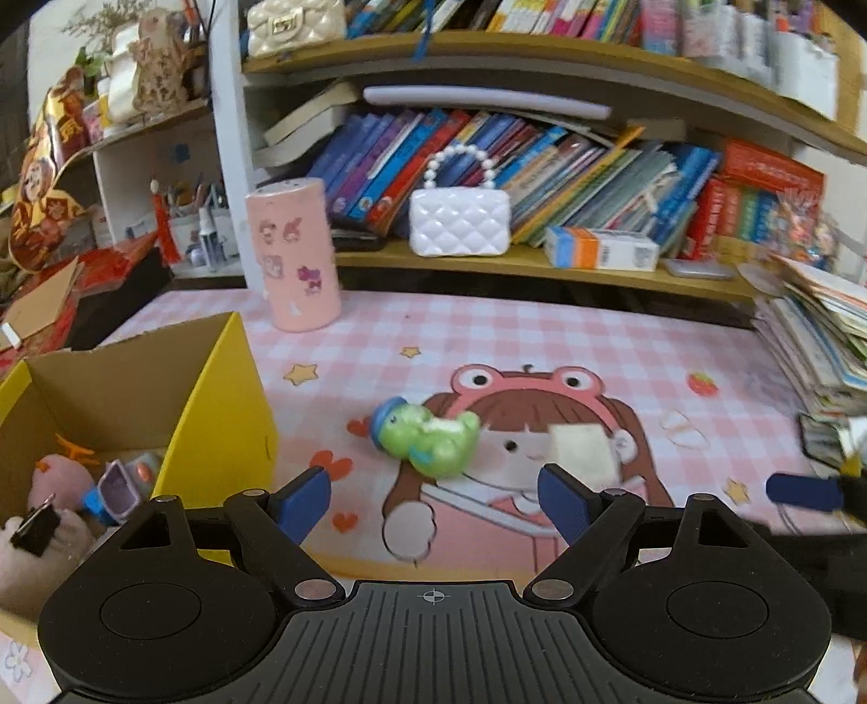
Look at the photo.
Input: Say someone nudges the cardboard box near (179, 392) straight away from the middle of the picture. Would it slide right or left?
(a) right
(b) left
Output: (b)
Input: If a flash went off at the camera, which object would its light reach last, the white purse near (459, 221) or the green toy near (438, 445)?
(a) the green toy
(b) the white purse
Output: (b)
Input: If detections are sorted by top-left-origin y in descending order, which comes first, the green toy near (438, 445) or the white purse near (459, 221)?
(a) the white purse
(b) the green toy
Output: (b)
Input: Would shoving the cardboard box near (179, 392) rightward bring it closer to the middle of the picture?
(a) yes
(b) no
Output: (a)
